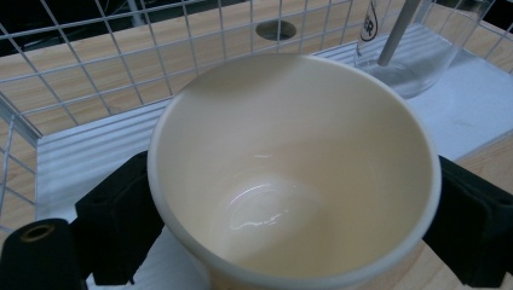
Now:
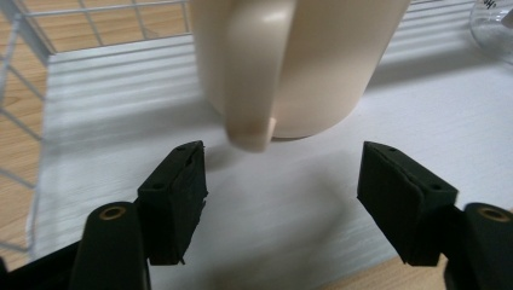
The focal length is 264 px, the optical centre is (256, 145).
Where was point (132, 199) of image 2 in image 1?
hidden
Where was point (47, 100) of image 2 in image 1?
[38, 174]
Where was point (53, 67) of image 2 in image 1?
[41, 147]
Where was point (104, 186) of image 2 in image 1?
hidden
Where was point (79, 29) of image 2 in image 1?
[59, 112]
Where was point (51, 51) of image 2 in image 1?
[38, 135]
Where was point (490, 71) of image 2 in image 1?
hidden
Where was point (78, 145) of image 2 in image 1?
[63, 204]
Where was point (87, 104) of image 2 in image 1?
[68, 172]
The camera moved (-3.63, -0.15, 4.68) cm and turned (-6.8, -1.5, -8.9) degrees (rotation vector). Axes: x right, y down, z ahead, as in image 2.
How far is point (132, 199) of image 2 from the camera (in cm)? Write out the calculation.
Match in image 1: hidden, so can't triangulate
Depth ≈ 10.8 cm
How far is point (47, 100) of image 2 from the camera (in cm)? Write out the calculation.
Match in image 1: (38, 174)
Lens distortion: small
Without the rotation = (38, 174) rotated by (6.8, 1.5, 8.9) degrees = (50, 110)
Disparity in y = 110 - 100 = 10 px
Pixels from centre = 110 - 145 = -35 px
Depth = (focal length * move down - pixels from centre * move ahead) / disparity = (264 * (-0.15) - (-35) * 4.68) / 10 = (-39.6 - (-163.8)) / 10 = 124.2 / 10 = 12.4 cm
